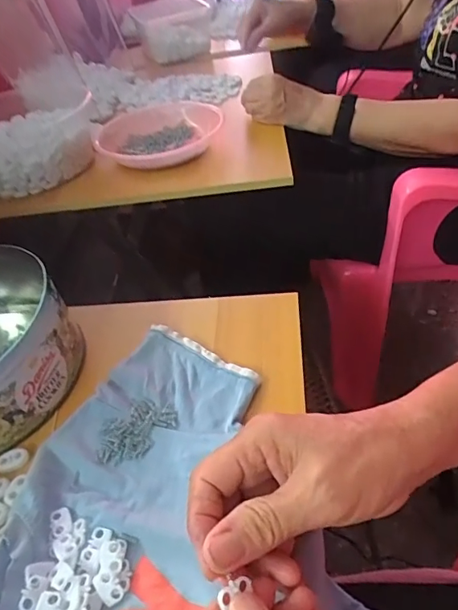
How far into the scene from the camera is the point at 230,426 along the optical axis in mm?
336

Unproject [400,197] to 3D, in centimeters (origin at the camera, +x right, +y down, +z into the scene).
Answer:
(23.0, -14.5, 63.9)

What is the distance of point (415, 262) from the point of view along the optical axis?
2.461 feet

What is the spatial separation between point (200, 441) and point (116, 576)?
9.7 centimetres

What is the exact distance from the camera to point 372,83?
0.921m

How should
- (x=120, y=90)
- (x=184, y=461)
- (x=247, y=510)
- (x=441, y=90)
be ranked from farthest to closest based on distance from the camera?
(x=120, y=90), (x=441, y=90), (x=184, y=461), (x=247, y=510)

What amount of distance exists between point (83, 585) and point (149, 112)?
27.55 inches

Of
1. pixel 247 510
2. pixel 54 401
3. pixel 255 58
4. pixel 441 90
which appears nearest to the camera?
pixel 247 510

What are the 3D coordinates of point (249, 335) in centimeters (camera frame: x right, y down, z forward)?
(1.8, 2.7, 41.0)

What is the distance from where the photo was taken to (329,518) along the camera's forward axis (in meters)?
0.222

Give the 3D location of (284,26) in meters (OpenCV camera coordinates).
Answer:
(0.111, -0.554, 0.946)

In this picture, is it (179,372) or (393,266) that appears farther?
(393,266)

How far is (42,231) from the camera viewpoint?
0.836m

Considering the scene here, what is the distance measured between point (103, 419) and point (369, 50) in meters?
0.961

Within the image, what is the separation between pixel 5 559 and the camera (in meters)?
0.274

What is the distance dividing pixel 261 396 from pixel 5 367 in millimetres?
185

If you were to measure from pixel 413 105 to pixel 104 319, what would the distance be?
0.496 m

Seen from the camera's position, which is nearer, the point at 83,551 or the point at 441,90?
the point at 83,551

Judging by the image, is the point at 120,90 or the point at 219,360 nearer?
the point at 219,360

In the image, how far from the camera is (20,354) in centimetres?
33.8

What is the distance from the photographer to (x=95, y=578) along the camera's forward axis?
27.2cm

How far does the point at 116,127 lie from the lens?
741mm

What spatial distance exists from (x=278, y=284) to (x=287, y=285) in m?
0.016
